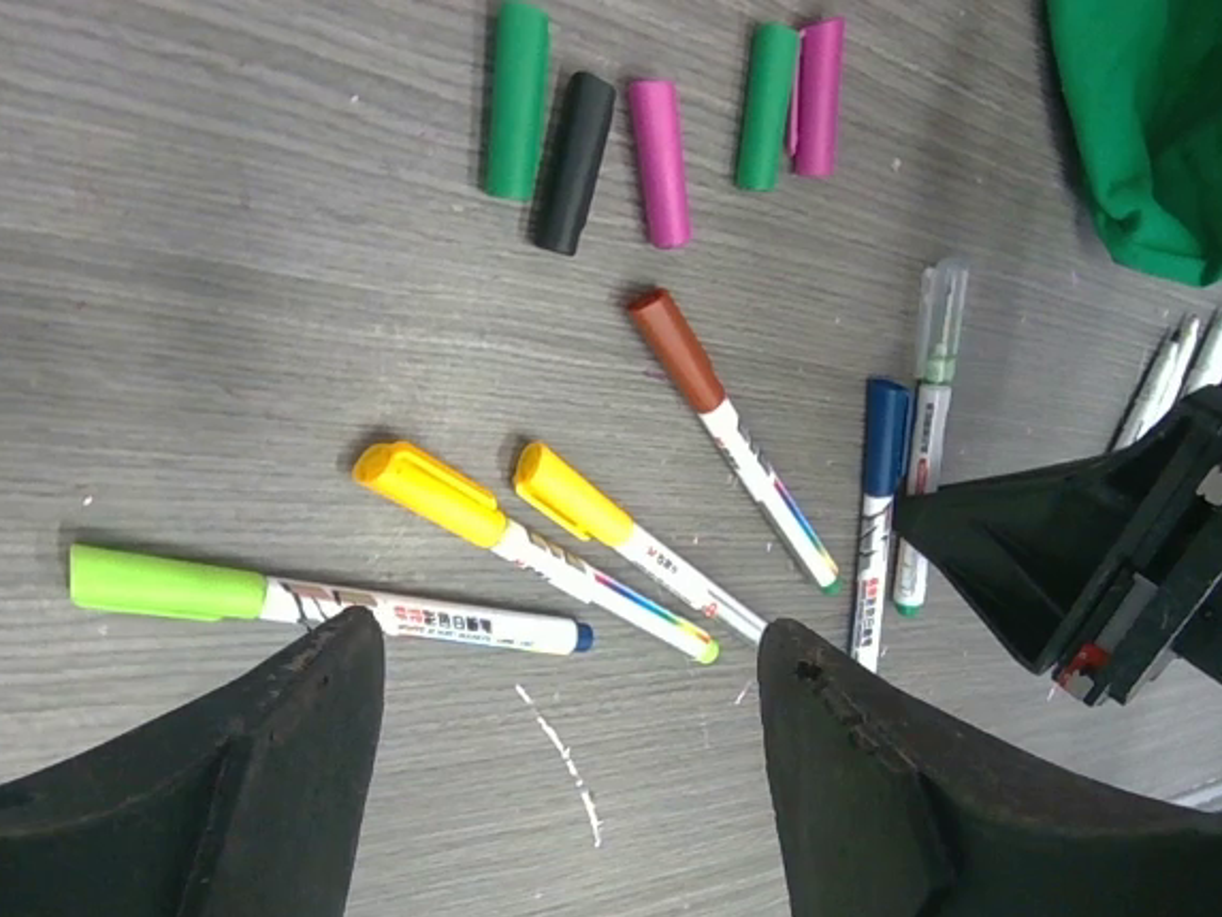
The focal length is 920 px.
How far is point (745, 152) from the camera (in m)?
0.253
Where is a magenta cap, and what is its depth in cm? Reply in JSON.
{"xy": [647, 94], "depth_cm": 22.6}
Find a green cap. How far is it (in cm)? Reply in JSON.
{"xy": [139, 585], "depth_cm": 19.5}
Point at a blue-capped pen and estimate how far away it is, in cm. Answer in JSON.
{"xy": [886, 395], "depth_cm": 31.3}
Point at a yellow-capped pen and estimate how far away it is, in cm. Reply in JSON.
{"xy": [553, 489], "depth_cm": 24.7}
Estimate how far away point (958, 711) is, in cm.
42.6
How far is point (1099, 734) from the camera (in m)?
0.524
